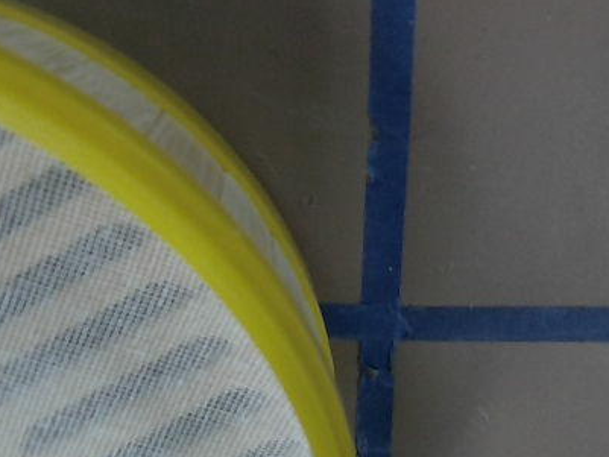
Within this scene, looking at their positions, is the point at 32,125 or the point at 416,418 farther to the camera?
the point at 416,418

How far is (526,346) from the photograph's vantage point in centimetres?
18.4

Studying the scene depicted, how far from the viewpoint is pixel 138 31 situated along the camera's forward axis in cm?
16.1

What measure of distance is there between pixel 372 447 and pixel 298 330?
0.302 feet

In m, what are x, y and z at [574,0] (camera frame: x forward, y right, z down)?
(0.159, 0.059, -0.050)

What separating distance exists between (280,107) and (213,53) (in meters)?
0.019

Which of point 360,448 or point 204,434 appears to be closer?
point 204,434

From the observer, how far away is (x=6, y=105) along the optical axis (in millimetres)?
96

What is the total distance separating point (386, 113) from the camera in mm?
166

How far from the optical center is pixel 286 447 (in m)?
0.154

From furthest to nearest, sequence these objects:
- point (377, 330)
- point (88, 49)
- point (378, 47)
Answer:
point (377, 330)
point (378, 47)
point (88, 49)

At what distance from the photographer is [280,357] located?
0.369ft

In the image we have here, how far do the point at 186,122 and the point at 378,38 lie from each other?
50 millimetres

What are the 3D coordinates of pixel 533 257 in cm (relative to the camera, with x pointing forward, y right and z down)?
(17.6, 5.7, 0.7)

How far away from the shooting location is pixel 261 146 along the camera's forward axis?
16.9 centimetres

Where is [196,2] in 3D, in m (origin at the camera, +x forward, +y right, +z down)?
(0.159, -0.024, -0.050)

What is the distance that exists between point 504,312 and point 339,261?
0.044m

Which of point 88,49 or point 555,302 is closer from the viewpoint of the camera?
point 88,49

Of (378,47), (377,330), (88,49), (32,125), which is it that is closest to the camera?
(32,125)

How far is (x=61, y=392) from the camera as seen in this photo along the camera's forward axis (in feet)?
0.503

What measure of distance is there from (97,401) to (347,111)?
87 millimetres

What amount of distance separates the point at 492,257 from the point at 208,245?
9.5cm

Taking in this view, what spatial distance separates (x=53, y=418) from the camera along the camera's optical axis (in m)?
0.155
